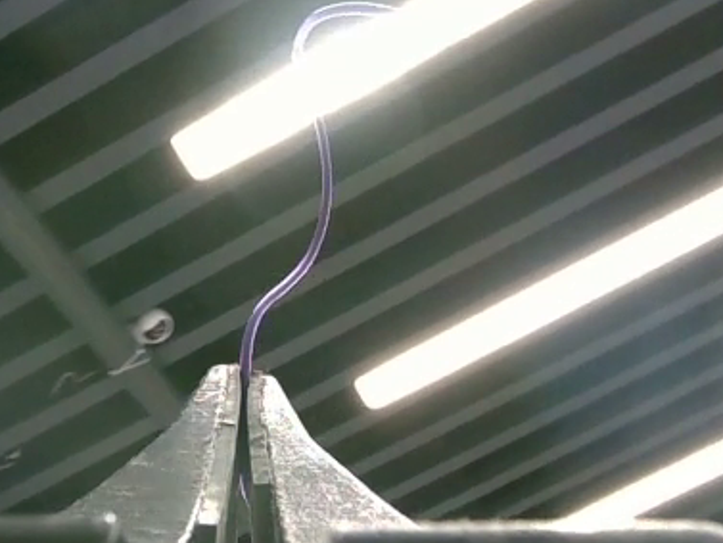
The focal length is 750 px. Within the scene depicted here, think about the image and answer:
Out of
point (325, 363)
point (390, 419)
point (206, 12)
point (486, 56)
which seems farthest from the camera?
point (390, 419)

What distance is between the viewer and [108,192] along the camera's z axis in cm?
142.3

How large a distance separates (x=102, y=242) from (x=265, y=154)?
0.367m

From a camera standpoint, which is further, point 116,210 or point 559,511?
point 559,511

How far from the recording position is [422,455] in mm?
2047

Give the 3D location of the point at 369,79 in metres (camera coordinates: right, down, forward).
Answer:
(0.012, -0.365, 1.459)

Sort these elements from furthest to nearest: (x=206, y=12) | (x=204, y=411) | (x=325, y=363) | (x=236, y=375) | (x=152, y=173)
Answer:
(x=325, y=363), (x=152, y=173), (x=206, y=12), (x=236, y=375), (x=204, y=411)

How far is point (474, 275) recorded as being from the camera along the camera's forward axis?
181.6 cm

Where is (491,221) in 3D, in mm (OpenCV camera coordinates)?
(285, -110, 1741)

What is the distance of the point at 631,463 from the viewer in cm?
228.6

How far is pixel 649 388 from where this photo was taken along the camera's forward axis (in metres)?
2.156

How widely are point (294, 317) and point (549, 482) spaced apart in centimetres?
97.5

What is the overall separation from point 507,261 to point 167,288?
79.1 cm

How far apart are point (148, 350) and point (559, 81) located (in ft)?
3.320

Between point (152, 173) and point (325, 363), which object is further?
point (325, 363)

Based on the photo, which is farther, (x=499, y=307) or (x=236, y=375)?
(x=499, y=307)

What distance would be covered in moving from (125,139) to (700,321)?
1.549m

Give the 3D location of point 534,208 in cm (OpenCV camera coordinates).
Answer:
(37.6, -13.9, 173.7)

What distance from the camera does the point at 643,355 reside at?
2081mm

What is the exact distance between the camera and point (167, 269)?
1560mm

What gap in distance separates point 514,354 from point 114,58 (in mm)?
1228

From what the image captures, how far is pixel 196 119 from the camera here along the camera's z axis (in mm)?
1370

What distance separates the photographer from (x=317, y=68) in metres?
1.417
